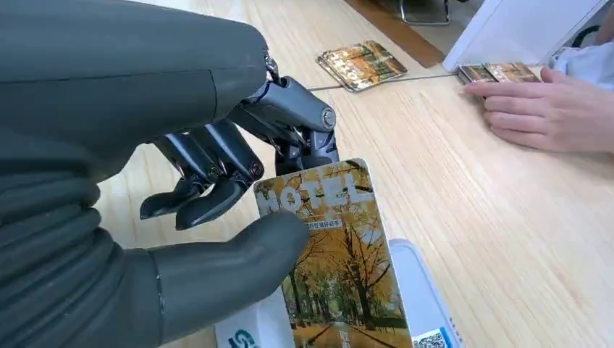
| the point at (407, 254) camera distance | 7.8 in |
| shallower of the sensor at (423, 296) and the point at (225, 330) | the point at (225, 330) |
| the point at (356, 85) → the sensor at (423, 296) length | 8.2 in |
| Euclidean distance the point at (589, 105) to the point at (225, 330) | 13.8 in |
| depth to the point at (347, 55) | 13.3 in |
| the point at (589, 105) depth from viewpoint | 11.0 in |
